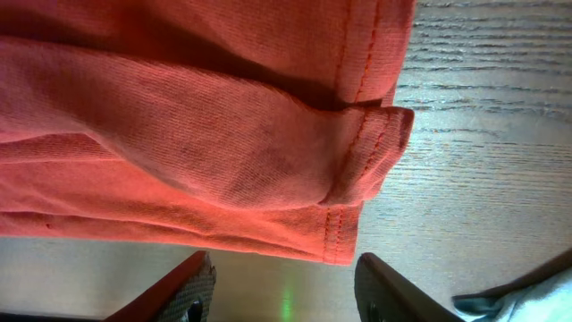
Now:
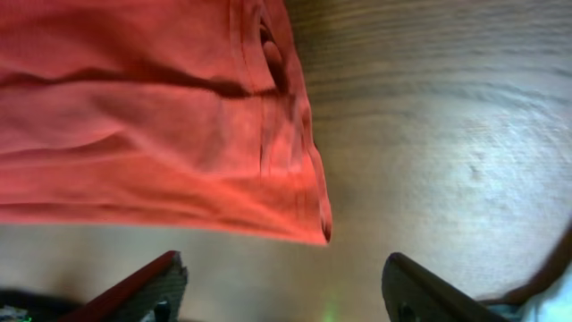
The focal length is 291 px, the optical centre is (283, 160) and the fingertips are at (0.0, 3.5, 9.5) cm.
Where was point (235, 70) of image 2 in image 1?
[336, 64]
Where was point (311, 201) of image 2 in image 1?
[348, 223]
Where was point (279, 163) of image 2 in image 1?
[355, 198]
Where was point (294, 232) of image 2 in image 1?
[313, 252]
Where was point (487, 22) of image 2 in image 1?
out of view
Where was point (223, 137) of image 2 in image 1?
[284, 159]
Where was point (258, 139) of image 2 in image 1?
[337, 166]
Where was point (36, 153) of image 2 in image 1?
out of view
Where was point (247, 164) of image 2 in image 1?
[308, 197]
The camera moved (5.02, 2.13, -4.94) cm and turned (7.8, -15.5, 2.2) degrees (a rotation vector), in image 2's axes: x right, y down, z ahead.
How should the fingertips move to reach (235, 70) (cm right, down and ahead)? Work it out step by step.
In image 1: (336, 64)
Lens distortion: small
Without the rotation = (336, 64) rotated by (-7.8, 15.5, -2.2) degrees = (417, 96)
Shift in x = 417 - 235 = 182 px
Pixels from centre = 417 - 283 = 134 px
Depth = (focal length * move right - pixels from centre * move ahead) / shift = (291 * 5.02 - 134 * (-4.94)) / 182 = (1460.82 - (-661.96)) / 182 = 2122.78 / 182 = 11.7 cm
Right of the camera = (x - centre x) * depth / focal length = (235 - 283) * 11.7 / 291 = -1.9 cm
Down from the camera = (y - centre y) * depth / focal length = (70 - 160) * 11.7 / 291 = -3.6 cm
From the fingertips = (right, down, depth) - fingertips = (-1.9, -3.6, 11.7) - (0.0, 3.5, 9.5) = (-1.9, -7.1, 2.2) cm
If I closed now, would that point be between the fingertips? no
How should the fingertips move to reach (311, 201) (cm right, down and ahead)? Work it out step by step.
In image 1: (348, 223)
Lens distortion: small
Without the rotation = (348, 223) rotated by (-7.8, 15.5, -2.2) degrees = (447, 271)
Shift in x = 447 - 311 = 136 px
Pixels from centre = 447 - 283 = 164 px
Depth = (focal length * move right - pixels from centre * move ahead) / shift = (291 * 5.02 - 164 * (-4.94)) / 136 = (1460.82 - (-810.16)) / 136 = 2270.98 / 136 = 16.7 cm
Right of the camera = (x - centre x) * depth / focal length = (311 - 283) * 16.7 / 291 = 1.6 cm
Down from the camera = (y - centre y) * depth / focal length = (201 - 160) * 16.7 / 291 = 2.4 cm
From the fingertips = (right, down, depth) - fingertips = (1.6, 2.4, 16.7) - (0.0, 3.5, 9.5) = (1.6, -1.1, 7.2) cm
If I closed now, would that point be between the fingertips? no
